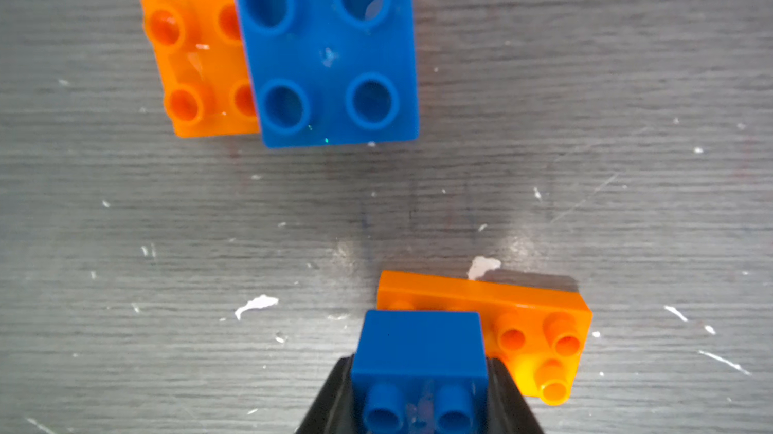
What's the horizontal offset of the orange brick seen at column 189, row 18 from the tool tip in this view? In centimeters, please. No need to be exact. Left: 5 cm.
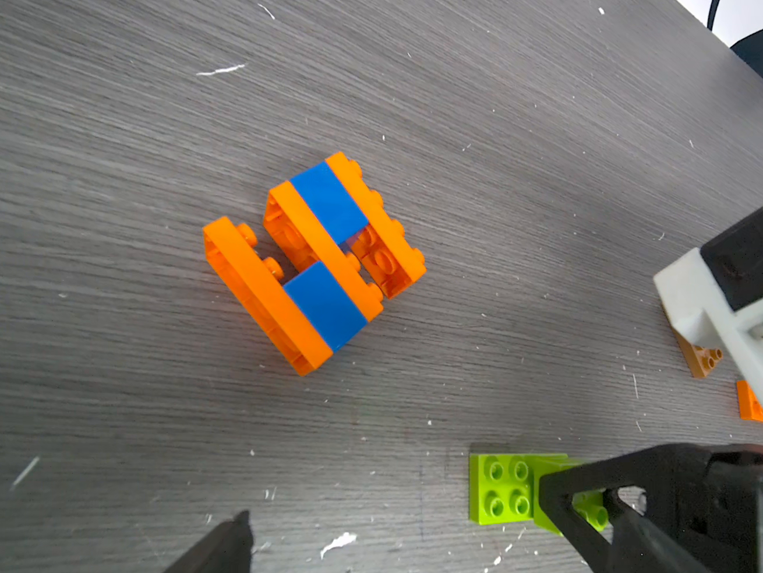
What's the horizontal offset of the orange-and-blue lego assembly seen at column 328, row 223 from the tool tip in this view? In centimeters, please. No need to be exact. Left: 4 cm.
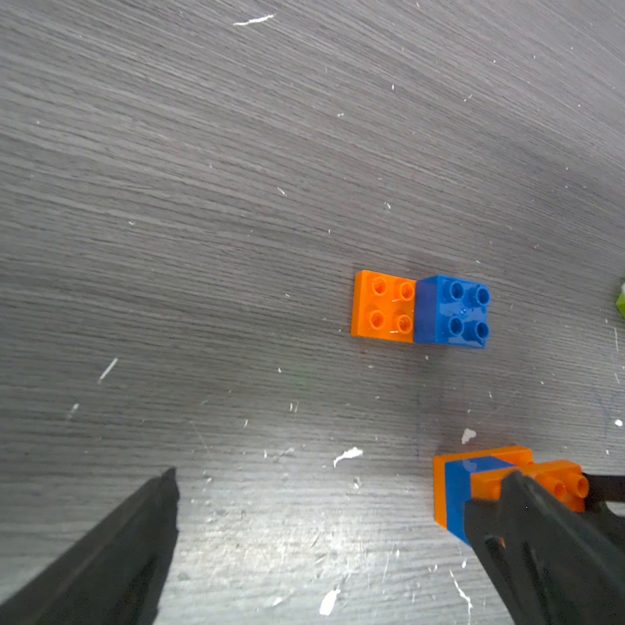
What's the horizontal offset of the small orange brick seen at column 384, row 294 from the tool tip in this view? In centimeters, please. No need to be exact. Right: 3 cm.
